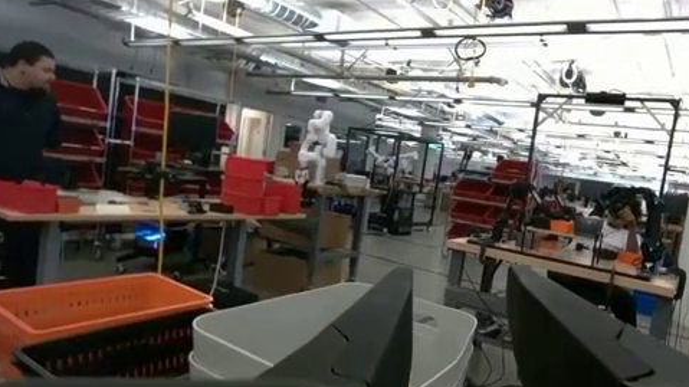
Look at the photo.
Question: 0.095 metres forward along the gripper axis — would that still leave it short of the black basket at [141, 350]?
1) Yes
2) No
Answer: 1

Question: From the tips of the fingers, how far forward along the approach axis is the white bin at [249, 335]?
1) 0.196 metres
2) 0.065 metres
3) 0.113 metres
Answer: 1

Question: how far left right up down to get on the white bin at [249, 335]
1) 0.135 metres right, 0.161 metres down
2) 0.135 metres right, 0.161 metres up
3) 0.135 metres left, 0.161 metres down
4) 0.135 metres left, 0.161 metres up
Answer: 3

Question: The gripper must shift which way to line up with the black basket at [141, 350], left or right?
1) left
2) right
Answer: 1

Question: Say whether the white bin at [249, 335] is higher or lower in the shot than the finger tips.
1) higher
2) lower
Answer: 2

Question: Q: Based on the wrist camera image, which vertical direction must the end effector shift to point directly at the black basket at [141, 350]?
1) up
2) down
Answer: 2

